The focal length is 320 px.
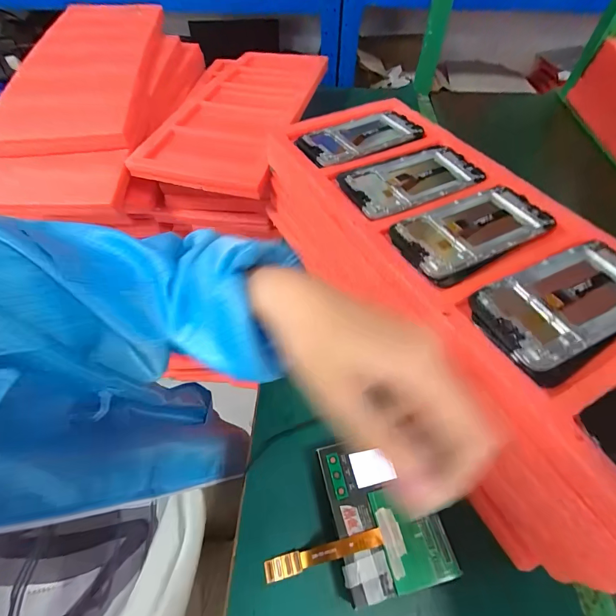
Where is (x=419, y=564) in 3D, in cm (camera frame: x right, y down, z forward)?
(9.5, 21.8, 27.1)

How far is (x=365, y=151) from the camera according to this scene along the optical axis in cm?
38.5

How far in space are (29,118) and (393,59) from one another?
2.057 m

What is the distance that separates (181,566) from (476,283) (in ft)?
1.538

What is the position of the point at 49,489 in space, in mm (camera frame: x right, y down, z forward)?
(-183, 128, 225)

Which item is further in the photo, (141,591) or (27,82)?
(27,82)

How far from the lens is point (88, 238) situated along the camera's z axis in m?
0.287

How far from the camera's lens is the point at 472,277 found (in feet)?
0.900

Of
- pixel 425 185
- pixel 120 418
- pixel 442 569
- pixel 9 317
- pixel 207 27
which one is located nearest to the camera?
pixel 9 317

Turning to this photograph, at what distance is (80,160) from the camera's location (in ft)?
1.679

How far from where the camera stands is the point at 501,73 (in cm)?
183.1

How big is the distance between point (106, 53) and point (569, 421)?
0.930 meters

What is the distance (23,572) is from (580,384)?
0.398 meters

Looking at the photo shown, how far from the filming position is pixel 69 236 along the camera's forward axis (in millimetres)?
279

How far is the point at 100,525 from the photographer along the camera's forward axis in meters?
0.276

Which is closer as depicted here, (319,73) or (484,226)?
(484,226)

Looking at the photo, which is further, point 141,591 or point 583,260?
point 141,591

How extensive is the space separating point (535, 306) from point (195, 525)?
0.468 meters

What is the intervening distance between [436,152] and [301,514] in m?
0.430

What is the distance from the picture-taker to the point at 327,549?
0.923ft

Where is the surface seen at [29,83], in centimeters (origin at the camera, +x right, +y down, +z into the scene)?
(-51.0, -41.1, 58.3)

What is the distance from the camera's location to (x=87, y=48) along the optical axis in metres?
0.678

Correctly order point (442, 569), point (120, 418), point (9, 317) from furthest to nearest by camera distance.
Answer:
point (120, 418)
point (442, 569)
point (9, 317)
